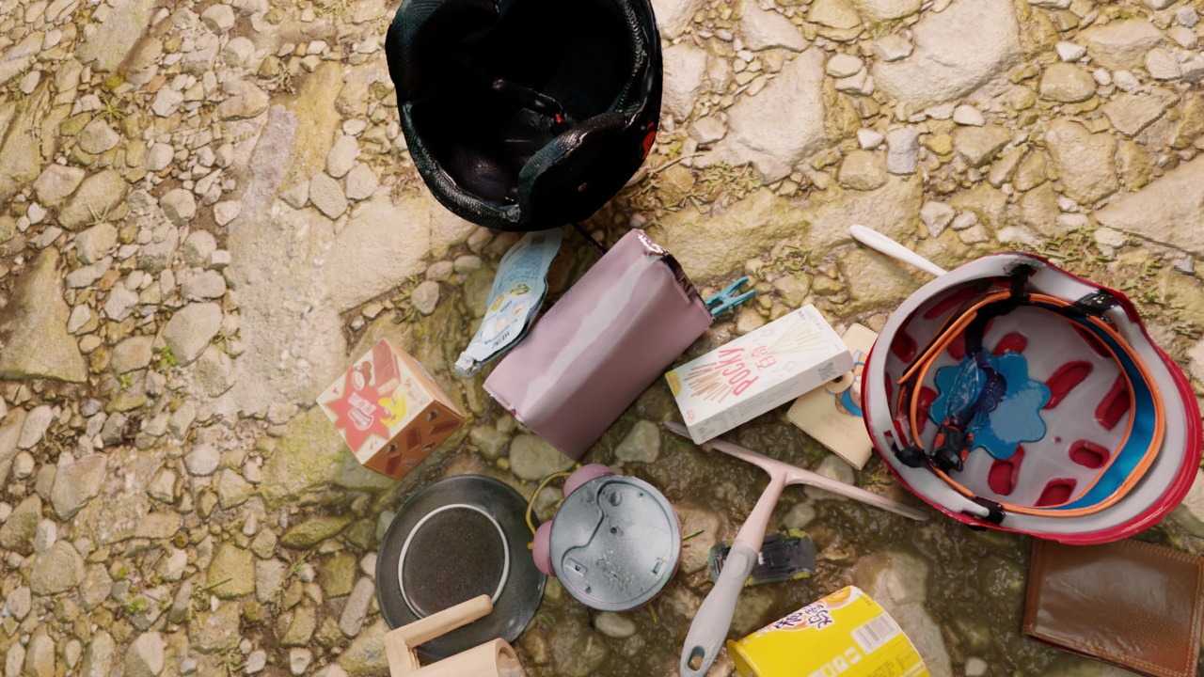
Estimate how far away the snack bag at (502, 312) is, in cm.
83.0
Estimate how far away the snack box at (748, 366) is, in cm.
79.1
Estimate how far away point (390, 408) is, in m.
0.827
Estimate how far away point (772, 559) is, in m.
0.727
